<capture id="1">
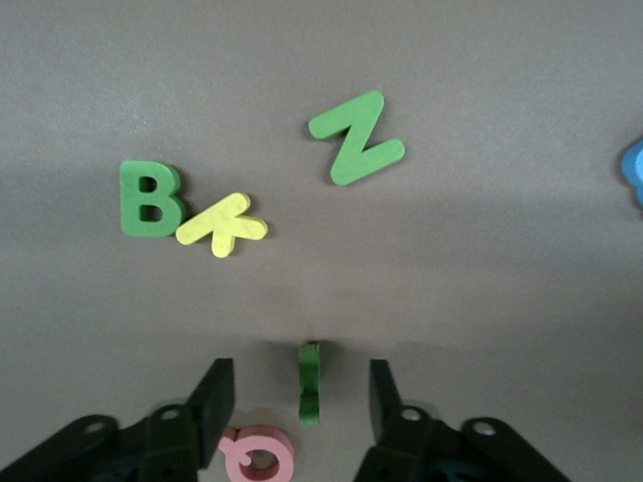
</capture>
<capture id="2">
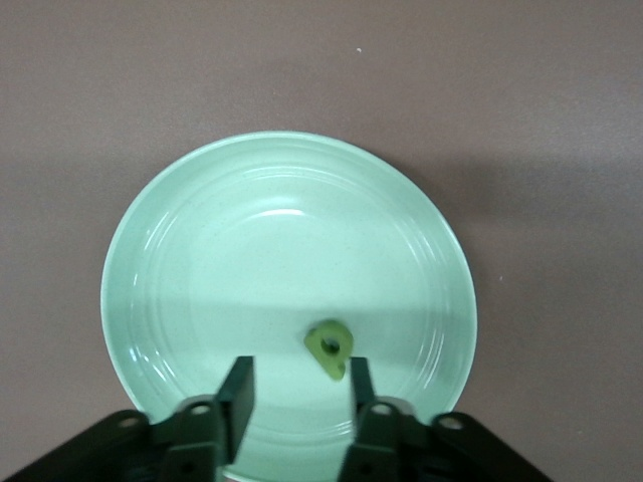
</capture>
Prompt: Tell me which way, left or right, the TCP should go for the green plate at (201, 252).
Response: The green plate at (201, 252)? left.

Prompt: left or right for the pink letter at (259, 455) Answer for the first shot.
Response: Going by the photo, left.

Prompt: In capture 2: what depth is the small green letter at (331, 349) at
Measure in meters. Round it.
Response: The depth is 0.22 m.

